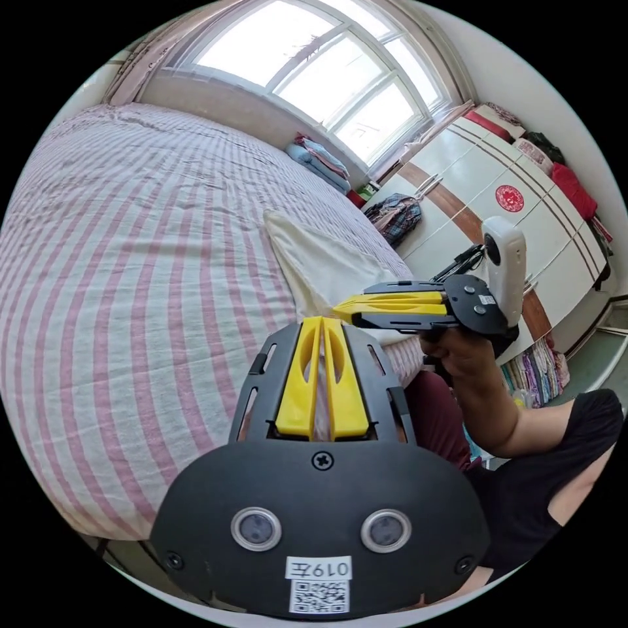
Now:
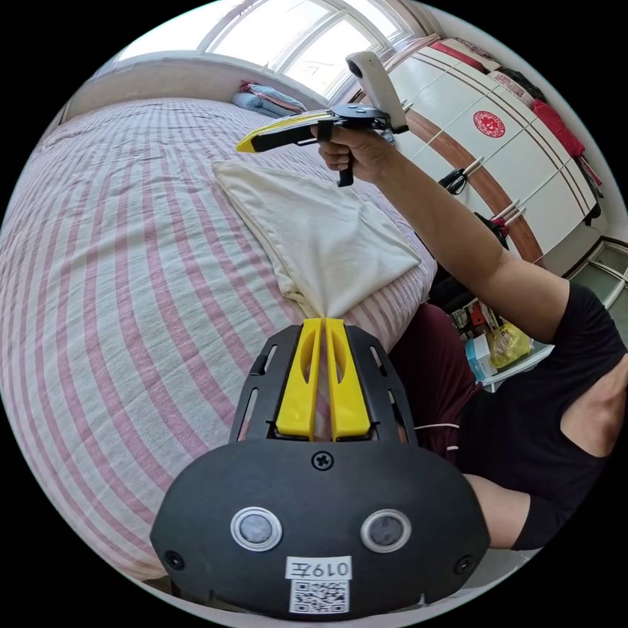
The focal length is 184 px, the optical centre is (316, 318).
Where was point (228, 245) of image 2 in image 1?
[265, 282]
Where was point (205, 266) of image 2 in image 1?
[244, 292]
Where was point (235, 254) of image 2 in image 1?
[269, 290]
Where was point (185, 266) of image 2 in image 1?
[228, 287]
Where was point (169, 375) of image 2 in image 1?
[195, 362]
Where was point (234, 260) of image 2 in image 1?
[267, 295]
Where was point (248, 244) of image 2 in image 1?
[280, 285]
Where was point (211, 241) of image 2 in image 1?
[252, 275]
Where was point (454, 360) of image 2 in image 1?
[450, 425]
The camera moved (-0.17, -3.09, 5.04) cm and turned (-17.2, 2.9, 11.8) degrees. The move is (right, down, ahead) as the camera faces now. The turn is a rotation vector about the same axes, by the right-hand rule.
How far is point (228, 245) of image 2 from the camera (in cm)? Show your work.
Match in image 1: (265, 282)
Lens distortion: too large to triangulate
Depth ≈ 25.4 cm
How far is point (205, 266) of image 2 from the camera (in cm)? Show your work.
Match in image 1: (244, 292)
Lens distortion: too large to triangulate
Depth ≈ 21.6 cm
